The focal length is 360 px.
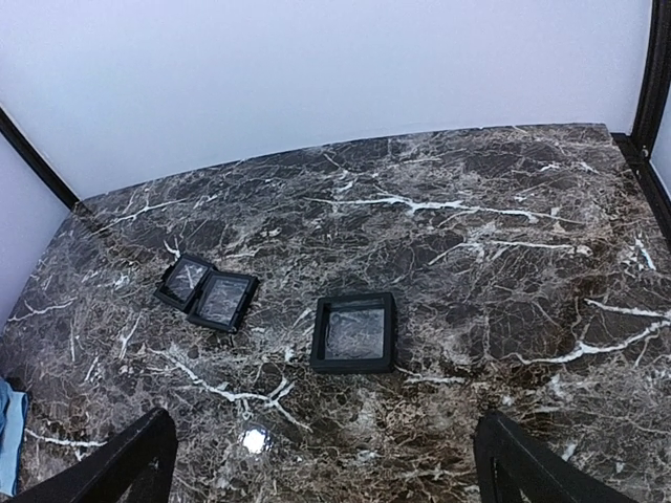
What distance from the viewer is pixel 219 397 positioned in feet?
1.049

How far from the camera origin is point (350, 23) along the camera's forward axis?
1.230 feet

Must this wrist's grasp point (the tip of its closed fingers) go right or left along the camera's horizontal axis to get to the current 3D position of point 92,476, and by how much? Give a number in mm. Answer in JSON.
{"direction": "left", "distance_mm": 49}

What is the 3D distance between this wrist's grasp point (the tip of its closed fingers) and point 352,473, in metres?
0.192

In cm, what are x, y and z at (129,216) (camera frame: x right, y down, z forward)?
(-36.7, -6.7, 60.1)

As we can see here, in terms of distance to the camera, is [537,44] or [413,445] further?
[537,44]

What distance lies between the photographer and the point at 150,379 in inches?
14.03

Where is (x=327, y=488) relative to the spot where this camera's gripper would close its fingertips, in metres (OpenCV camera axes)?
(0.001, 0.133, 0.146)

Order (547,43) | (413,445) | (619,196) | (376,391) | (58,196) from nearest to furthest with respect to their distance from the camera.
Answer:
(413,445) → (376,391) → (619,196) → (547,43) → (58,196)

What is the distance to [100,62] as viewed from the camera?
465 mm

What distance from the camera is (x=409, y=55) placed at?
0.391 meters

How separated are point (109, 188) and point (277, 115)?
48.3cm

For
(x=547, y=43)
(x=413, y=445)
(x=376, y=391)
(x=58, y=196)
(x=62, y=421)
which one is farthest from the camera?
(x=58, y=196)

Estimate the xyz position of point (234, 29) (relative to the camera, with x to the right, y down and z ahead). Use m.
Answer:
(-0.122, -0.296, 0.405)

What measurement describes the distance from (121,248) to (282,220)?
0.310 m

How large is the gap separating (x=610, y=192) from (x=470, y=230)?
180 millimetres

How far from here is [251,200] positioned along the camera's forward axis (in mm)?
494

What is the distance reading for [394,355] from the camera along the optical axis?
29.2 cm

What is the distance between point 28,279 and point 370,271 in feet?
2.544

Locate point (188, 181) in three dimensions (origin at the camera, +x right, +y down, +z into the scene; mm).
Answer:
(-244, -125, 597)

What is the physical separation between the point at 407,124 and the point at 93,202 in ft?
2.291

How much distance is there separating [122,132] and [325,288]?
1.700 feet

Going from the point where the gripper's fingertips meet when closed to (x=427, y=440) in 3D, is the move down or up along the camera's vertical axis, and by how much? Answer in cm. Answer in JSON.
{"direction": "down", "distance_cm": 9.2}

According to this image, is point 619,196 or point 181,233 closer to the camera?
point 619,196

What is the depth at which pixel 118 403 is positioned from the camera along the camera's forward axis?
13.69 inches

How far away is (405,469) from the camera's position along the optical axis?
0.232m
